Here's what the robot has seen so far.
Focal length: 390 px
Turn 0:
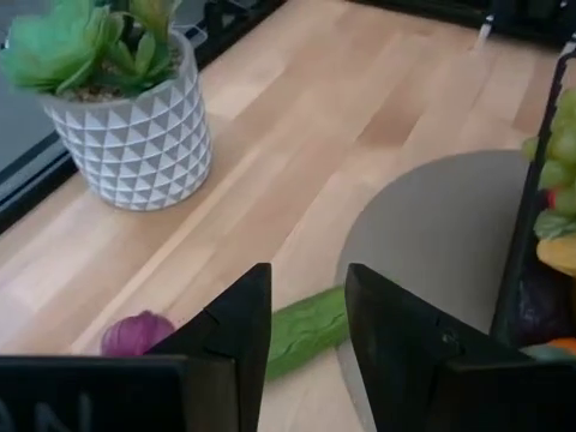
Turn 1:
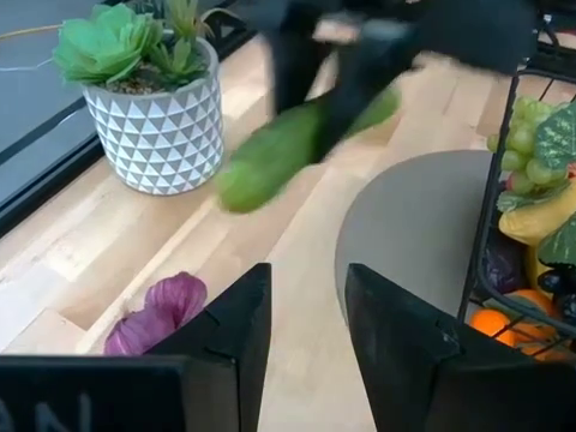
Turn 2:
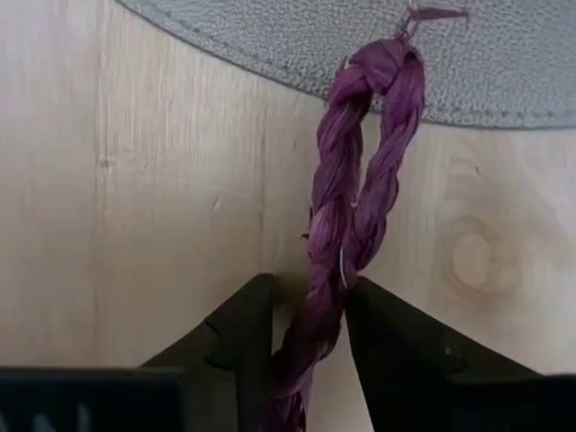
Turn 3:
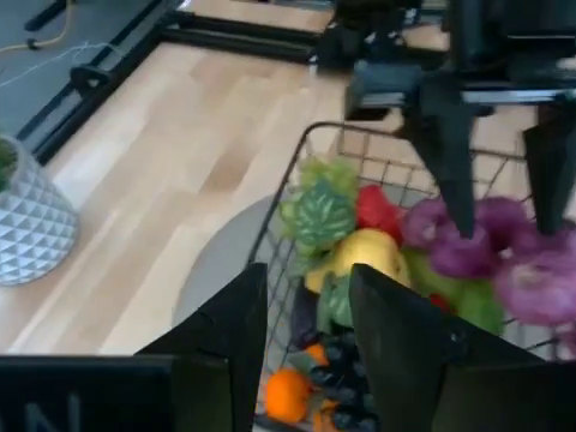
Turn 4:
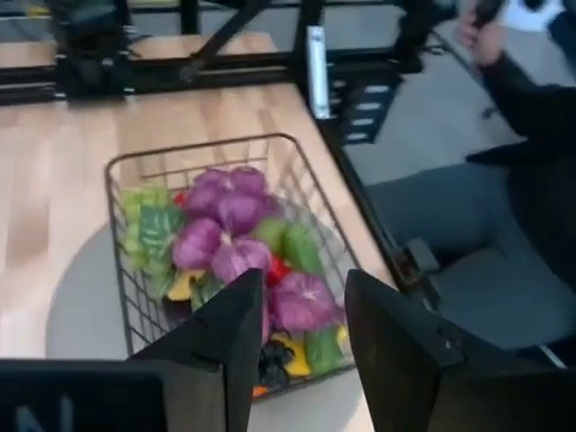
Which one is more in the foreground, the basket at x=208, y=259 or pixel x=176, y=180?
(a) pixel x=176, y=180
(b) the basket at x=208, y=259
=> (b) the basket at x=208, y=259
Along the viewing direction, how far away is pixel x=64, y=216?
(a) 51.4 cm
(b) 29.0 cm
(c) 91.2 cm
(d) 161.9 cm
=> (a) 51.4 cm
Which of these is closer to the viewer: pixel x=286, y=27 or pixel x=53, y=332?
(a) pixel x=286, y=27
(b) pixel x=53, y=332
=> (b) pixel x=53, y=332
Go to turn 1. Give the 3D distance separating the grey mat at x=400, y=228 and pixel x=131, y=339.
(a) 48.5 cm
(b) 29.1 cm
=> (b) 29.1 cm
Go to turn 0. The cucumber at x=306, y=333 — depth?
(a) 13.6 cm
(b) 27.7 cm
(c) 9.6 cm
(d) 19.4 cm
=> (b) 27.7 cm
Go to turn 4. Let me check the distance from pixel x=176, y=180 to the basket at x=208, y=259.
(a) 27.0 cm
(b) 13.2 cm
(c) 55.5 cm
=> (a) 27.0 cm
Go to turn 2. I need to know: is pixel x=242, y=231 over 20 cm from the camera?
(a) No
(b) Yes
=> (a) No
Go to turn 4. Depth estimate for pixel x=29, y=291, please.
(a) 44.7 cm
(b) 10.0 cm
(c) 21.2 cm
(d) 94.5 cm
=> (a) 44.7 cm
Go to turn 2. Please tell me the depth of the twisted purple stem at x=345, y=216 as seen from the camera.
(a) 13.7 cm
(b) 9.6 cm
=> (b) 9.6 cm
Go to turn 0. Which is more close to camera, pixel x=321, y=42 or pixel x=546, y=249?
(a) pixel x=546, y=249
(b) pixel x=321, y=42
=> (a) pixel x=546, y=249
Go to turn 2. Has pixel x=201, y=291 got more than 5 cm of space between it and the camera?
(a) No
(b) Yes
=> (b) Yes
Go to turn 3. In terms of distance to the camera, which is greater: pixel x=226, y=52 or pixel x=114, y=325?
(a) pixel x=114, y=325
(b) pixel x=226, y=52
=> (b) pixel x=226, y=52
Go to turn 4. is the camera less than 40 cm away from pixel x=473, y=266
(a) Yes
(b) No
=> (b) No
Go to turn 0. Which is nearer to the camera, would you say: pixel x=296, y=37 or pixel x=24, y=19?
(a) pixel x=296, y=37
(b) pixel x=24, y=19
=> (b) pixel x=24, y=19
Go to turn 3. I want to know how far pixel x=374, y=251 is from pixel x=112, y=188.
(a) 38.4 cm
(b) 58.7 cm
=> (a) 38.4 cm
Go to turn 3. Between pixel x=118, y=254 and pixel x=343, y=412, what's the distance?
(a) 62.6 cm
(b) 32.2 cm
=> (b) 32.2 cm
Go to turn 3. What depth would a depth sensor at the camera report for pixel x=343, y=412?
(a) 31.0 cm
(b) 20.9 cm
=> (a) 31.0 cm
